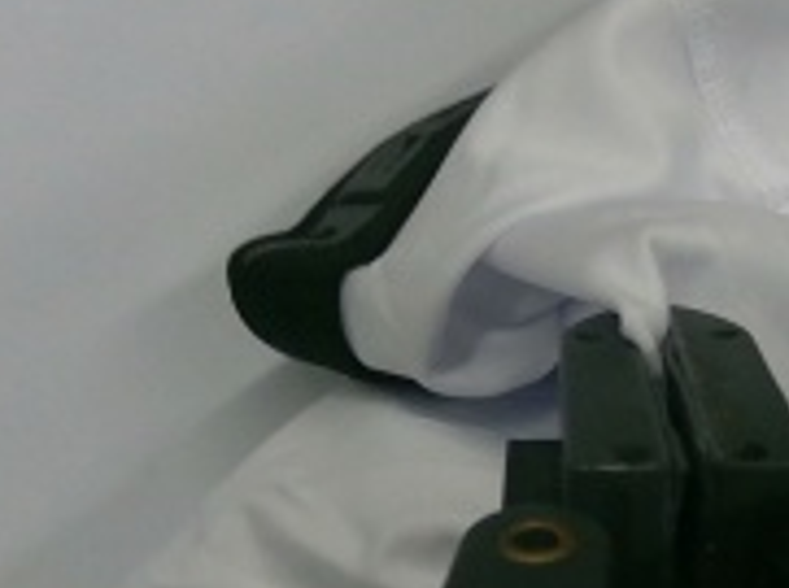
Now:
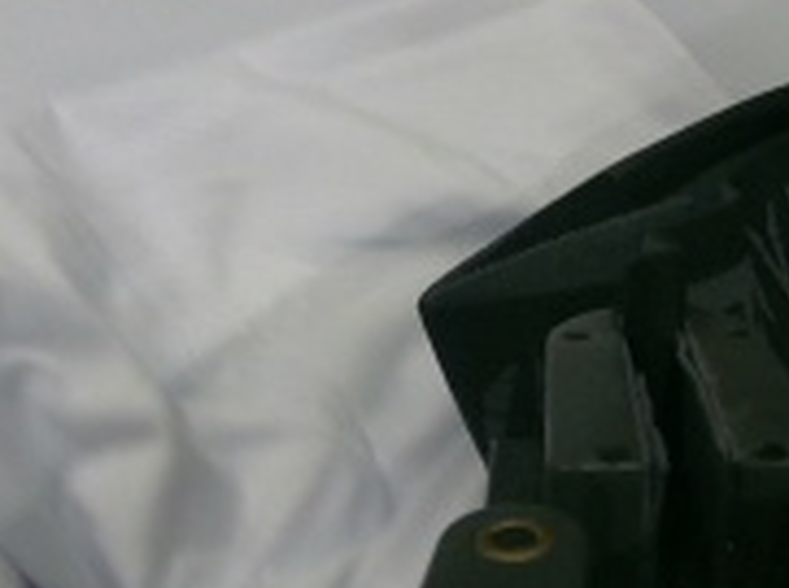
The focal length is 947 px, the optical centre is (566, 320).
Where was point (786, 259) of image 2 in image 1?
moved
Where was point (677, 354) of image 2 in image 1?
on the gripper
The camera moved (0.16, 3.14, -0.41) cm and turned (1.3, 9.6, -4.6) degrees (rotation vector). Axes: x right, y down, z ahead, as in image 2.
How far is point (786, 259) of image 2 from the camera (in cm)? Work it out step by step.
Match in image 1: it moved, so can't triangulate
Estimated depth ≈ 14.7 cm
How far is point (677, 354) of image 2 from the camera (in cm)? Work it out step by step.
Match in image 1: it moves with the camera, so can't triangulate
Estimated depth ≈ 9.7 cm
